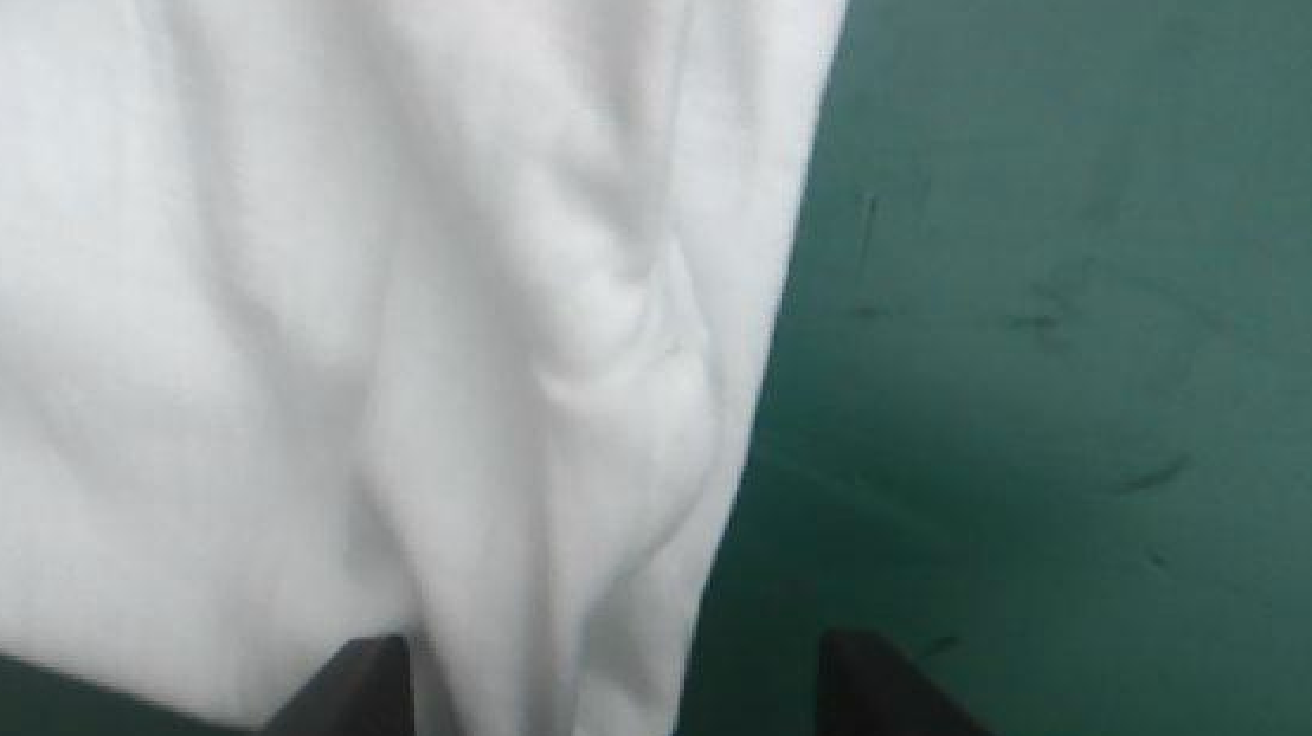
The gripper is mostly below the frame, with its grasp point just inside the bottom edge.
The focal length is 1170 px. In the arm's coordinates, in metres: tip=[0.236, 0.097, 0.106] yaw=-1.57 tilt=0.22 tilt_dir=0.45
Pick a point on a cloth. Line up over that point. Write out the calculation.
Cloth: pixel (309, 254)
Where the gripper would land: (613, 649)
Gap right in the image ~ -0.038 m
Gap up in the image ~ 0.046 m
Image right, in the arm's axes = (cos(yaw), sin(yaw)) = (cos(-1.57), sin(-1.57)) = (0.001, -1.000)
Image up, in the arm's axes = (-sin(yaw), cos(yaw)) = (1.000, 0.001)
Move = gap right * image right + gap up * image up = -0.038 * (0.001, -1.000) + 0.046 * (1.000, 0.001) = (0.046, 0.038) m
Target = tip + move = (0.236, 0.097) + (0.046, 0.038) = (0.282, 0.135) m
Length of the move = sqrt(0.046**2 + 0.038**2) = 0.060 m
Lined up to begin with (within 0.02 m)? 0.060 >= 0.02, so no
